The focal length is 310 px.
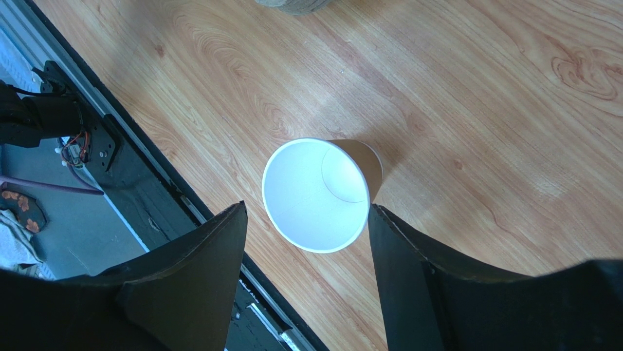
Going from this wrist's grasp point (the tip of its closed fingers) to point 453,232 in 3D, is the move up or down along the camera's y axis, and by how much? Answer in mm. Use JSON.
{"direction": "down", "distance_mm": 35}

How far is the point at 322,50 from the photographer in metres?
0.299

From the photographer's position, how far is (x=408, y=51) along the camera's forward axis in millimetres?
265

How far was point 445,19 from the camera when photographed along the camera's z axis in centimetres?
24.6

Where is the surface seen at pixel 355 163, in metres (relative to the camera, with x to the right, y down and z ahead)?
(0.032, -0.007, 0.212)

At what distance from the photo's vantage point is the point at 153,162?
1.517 feet

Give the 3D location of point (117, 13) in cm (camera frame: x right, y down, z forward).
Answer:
(-25.8, -21.7, 42.1)

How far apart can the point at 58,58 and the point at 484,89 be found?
2.015ft

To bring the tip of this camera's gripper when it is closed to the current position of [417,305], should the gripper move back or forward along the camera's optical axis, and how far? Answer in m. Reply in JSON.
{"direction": "back", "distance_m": 0.068}

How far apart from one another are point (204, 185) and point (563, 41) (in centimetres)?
38.8

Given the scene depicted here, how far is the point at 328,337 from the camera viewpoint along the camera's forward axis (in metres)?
0.377

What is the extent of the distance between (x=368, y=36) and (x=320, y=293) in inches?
10.97

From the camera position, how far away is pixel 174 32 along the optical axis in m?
0.380

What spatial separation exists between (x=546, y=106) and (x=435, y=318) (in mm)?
233

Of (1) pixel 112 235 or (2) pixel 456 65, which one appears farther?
(1) pixel 112 235

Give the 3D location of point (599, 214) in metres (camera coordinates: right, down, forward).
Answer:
(0.216, 0.029, 0.229)

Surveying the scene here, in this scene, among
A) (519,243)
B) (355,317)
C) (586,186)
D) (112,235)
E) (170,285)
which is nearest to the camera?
(170,285)

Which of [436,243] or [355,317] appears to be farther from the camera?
[355,317]

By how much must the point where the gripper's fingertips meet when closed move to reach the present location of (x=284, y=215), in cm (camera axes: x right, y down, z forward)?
(-1.9, 1.7, 11.1)

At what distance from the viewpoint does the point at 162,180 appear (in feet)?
1.504

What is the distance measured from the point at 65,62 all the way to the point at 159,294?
601 mm

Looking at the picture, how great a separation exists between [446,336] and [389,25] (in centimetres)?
26.1

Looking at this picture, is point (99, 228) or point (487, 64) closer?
point (487, 64)

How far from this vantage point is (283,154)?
0.793 feet

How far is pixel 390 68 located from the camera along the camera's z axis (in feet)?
0.899

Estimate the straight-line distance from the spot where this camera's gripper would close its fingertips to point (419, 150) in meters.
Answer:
0.168

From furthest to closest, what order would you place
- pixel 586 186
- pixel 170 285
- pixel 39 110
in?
pixel 39 110 → pixel 586 186 → pixel 170 285
